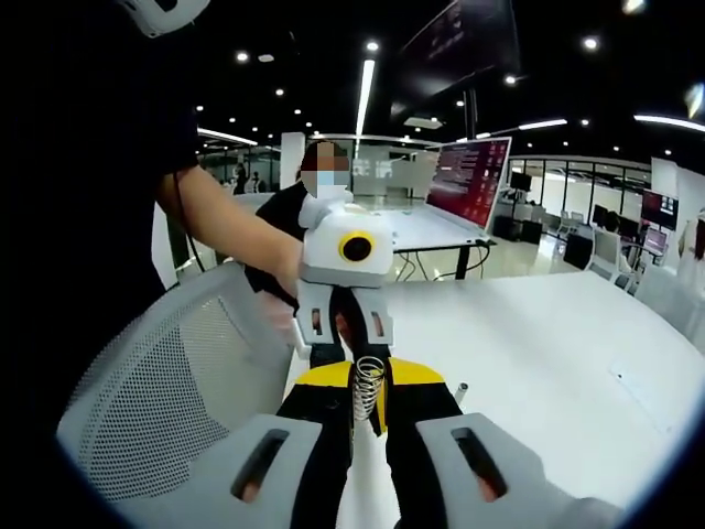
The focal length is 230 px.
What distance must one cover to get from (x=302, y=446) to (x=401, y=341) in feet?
1.177

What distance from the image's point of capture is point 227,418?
0.587 ft

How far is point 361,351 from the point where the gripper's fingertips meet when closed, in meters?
0.045

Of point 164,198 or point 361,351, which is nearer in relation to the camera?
point 361,351

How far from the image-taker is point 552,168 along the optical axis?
411.0 centimetres

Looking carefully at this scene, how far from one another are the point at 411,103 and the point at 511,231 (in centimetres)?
340.3

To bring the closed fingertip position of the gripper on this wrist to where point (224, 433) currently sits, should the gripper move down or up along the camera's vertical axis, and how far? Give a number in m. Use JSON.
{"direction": "down", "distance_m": 0.120}

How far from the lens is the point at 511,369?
29.3 cm

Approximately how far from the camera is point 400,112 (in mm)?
4342

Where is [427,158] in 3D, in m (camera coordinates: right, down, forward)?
(1.592, -2.489, 5.140)

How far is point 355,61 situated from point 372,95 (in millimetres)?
1144

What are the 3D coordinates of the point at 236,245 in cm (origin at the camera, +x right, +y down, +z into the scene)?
(-16.8, -2.1, 28.1)

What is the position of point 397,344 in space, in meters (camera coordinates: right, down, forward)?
(0.059, 0.141, 0.375)

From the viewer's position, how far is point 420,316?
456 mm

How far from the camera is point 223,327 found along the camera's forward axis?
9.30 inches

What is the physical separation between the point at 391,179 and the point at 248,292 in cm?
553.9

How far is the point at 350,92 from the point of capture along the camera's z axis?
11.865 feet

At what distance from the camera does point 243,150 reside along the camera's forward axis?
4.984m

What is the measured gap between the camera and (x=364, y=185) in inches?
215.39

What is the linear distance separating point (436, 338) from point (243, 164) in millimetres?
6221

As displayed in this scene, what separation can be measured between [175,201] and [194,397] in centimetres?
26.1

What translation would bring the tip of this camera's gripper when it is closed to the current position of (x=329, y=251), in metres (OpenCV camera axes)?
(-0.029, -0.069, 0.054)

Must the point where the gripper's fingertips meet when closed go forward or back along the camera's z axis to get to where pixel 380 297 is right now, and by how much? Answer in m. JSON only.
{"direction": "forward", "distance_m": 0.083}

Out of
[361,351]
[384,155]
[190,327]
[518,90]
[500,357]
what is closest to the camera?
[361,351]

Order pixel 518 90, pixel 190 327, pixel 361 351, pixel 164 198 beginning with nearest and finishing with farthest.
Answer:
pixel 361 351 → pixel 190 327 → pixel 164 198 → pixel 518 90

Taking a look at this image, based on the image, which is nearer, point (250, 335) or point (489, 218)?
point (250, 335)

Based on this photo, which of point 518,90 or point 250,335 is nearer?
point 250,335
